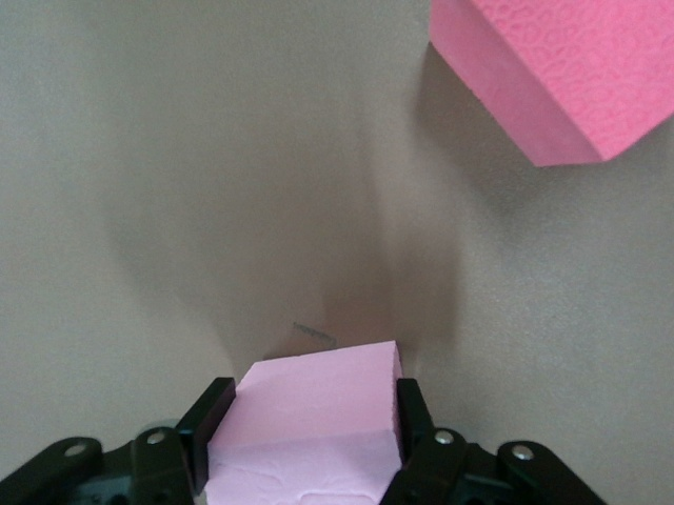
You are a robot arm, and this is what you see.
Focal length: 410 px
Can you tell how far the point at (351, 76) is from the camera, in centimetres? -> About 14.9 centimetres.
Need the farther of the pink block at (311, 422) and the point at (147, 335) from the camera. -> The point at (147, 335) is deeper.
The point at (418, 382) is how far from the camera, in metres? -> The point at (418, 382) sits about 0.169 metres away.
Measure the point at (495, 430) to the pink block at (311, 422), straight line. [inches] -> Estimated: 3.4 inches.
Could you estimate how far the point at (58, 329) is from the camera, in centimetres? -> The depth is 19.7 centimetres.
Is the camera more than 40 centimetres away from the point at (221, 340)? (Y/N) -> N
